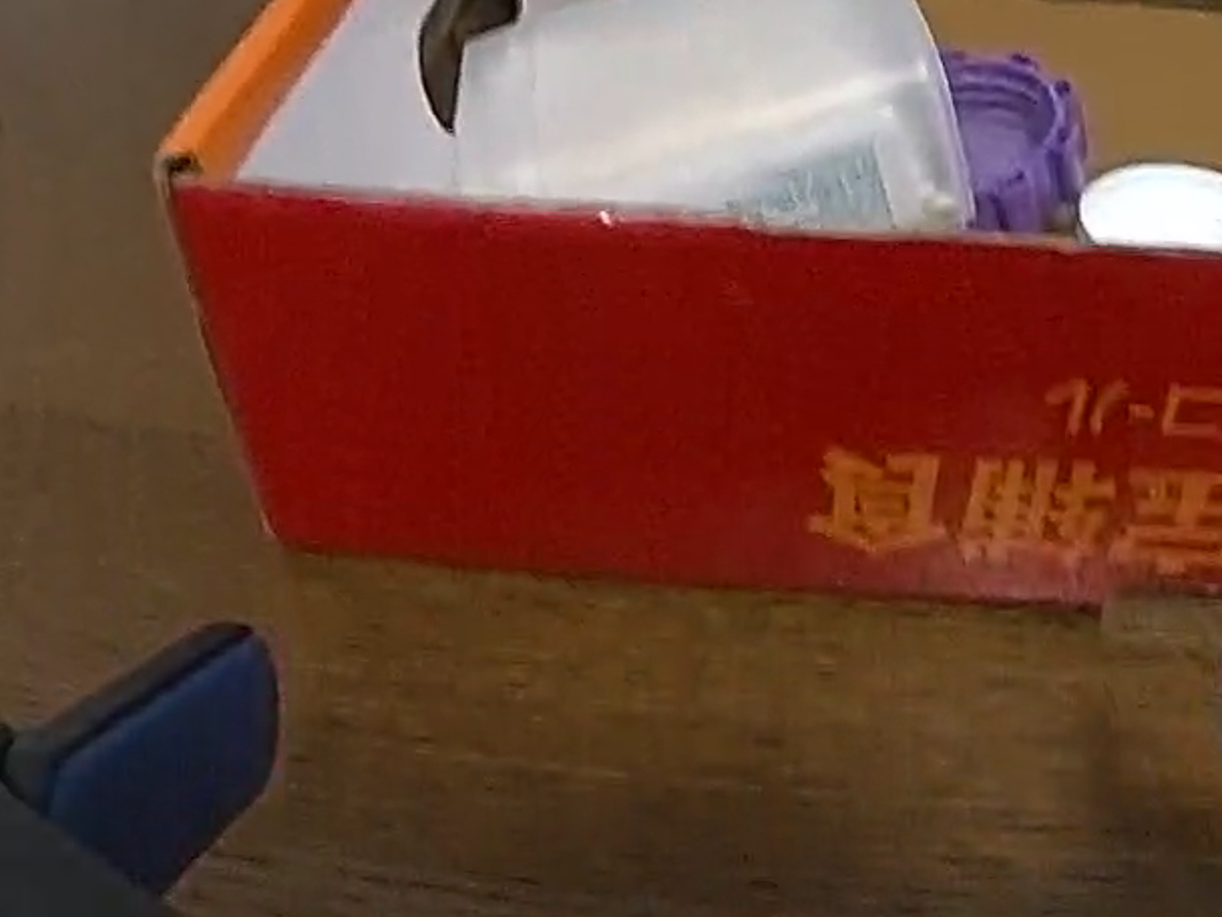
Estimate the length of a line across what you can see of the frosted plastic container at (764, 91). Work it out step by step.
Actual size: about 8.7 cm
Edge pixels: (461, 80), (945, 80)
Apparent size = 945 - 461 = 484 px
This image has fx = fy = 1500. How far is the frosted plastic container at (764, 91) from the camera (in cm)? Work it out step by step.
Depth = focal length * actual size / apparent size = 1500 * 8.7 / 484 = 27.0 cm
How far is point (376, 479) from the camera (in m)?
0.22
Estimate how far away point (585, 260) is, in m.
0.19
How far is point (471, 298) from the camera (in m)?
0.19
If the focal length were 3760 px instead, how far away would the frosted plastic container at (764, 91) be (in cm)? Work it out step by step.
Depth = focal length * actual size / apparent size = 3760 * 8.7 / 484 = 67.6 cm
